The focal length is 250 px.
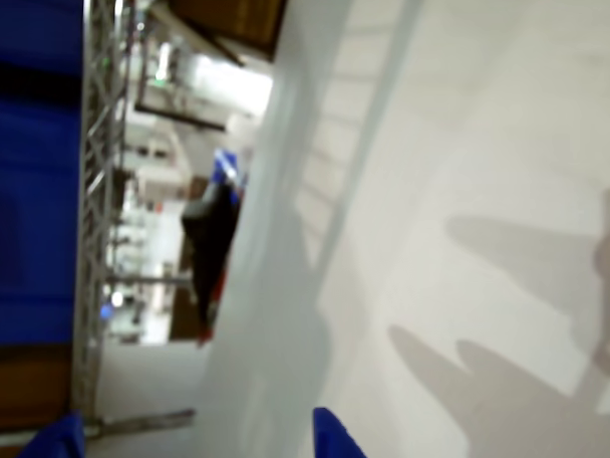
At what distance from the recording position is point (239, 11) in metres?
0.28

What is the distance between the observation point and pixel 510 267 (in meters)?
0.12

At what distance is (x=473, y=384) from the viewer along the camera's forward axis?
0.12m

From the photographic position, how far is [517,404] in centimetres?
11.2

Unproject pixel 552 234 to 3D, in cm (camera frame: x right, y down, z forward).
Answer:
(10.0, 0.2, 10.3)

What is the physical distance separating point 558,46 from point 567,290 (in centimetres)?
9.8

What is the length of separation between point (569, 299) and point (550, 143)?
0.06 meters

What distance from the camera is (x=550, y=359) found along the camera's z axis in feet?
0.34

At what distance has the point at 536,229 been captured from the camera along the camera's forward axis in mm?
108

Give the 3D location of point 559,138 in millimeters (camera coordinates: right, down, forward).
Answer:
(101, -36, 102)

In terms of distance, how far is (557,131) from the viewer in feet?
0.34

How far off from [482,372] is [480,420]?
0.078ft

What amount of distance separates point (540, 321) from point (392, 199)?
93mm

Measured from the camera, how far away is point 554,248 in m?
0.10

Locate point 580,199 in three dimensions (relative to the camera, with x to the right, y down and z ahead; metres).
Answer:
(0.104, -0.011, 0.096)

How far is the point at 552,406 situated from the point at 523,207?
0.271 feet

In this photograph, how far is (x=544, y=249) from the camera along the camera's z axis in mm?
105
